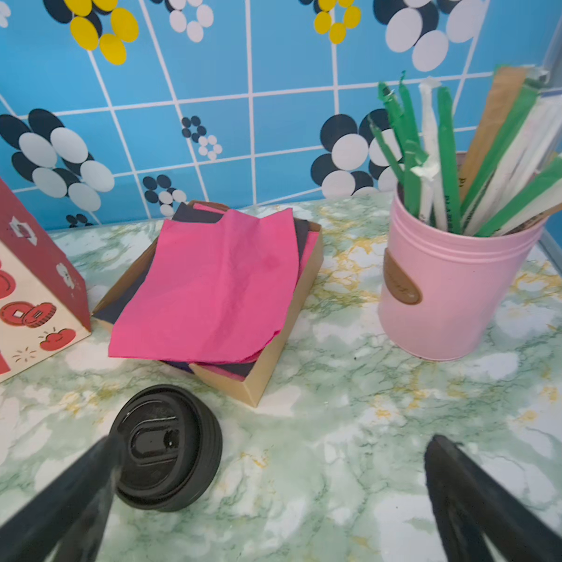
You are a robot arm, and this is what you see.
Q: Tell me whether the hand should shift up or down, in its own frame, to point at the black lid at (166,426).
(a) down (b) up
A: (a) down
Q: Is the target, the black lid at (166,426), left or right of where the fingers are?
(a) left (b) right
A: (a) left
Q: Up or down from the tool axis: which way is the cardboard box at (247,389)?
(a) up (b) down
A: (b) down
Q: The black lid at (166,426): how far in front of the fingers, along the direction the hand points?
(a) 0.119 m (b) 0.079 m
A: (a) 0.119 m
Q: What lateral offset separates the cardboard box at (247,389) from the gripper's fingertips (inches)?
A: 0.7 in left.
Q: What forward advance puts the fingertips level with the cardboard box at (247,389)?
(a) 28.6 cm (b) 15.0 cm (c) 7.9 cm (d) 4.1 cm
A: (b) 15.0 cm
